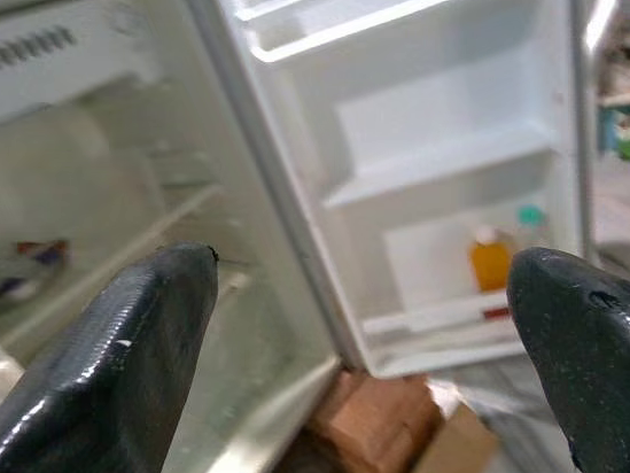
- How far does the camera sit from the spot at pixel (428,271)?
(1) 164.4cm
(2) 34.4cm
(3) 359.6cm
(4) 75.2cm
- (4)
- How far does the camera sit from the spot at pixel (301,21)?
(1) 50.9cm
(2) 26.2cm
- (1)
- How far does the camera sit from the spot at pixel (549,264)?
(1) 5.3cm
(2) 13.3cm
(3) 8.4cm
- (3)
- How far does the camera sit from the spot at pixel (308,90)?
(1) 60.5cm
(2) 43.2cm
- (1)
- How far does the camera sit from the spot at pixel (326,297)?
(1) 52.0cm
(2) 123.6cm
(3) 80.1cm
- (3)
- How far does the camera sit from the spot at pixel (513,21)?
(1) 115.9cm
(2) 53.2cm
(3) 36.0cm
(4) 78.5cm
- (2)
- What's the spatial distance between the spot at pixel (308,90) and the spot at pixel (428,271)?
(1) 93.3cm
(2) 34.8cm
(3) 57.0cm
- (2)
